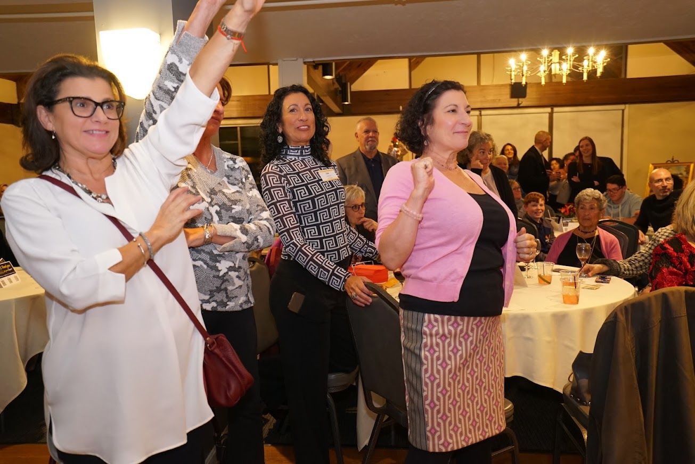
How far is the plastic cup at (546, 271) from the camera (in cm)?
332.0
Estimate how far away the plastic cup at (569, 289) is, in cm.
279.7
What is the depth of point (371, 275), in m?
3.207
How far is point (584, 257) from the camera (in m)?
3.389
